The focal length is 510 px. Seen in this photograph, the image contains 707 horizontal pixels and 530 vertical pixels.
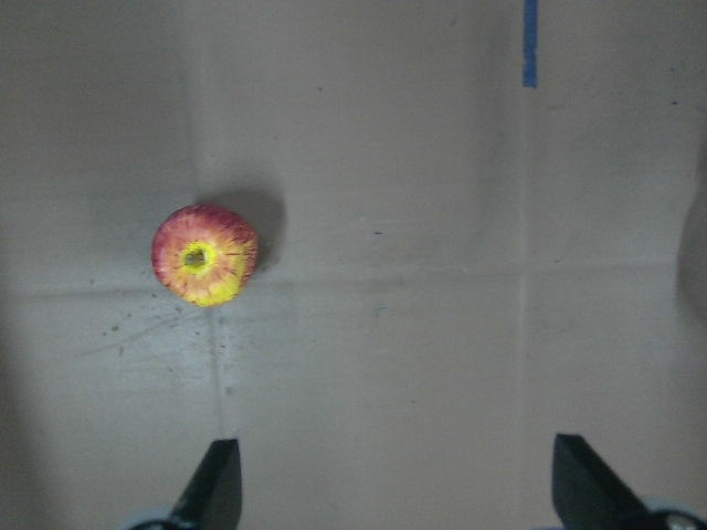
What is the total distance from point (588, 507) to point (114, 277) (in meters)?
0.363

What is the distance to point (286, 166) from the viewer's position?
37.7cm

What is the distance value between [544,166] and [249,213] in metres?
0.224

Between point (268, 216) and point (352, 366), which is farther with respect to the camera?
point (352, 366)

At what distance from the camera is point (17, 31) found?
353 millimetres

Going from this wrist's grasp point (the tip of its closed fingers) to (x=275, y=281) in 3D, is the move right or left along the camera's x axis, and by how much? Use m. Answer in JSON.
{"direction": "left", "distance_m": 0.076}

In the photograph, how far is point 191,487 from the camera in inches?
4.65

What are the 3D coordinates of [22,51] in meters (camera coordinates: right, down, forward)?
(-0.237, -0.148, 0.355)

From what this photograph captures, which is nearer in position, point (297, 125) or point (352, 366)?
point (297, 125)

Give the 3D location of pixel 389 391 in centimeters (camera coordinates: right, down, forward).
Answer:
(2.4, 10.5, 41.3)

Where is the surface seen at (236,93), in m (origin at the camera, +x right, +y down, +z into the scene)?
(-0.088, -0.121, 0.365)

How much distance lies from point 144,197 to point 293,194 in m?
0.110

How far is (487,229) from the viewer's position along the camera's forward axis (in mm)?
390

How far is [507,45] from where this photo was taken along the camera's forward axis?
0.364 m

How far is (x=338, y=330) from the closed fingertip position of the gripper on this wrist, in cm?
24.4

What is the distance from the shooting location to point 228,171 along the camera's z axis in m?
0.376

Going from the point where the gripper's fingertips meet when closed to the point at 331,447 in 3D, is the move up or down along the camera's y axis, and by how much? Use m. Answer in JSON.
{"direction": "down", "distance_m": 0.094}

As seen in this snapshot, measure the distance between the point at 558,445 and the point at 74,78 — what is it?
38.3cm

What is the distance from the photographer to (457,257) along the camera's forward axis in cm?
39.4

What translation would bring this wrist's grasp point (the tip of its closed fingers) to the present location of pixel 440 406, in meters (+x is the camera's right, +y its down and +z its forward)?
(0.054, 0.059, 0.258)

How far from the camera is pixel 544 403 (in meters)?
0.419

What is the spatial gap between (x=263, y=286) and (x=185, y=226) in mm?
89

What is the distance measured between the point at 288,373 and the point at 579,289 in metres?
0.239

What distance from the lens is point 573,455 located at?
13.1 centimetres

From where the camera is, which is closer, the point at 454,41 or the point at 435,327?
the point at 454,41
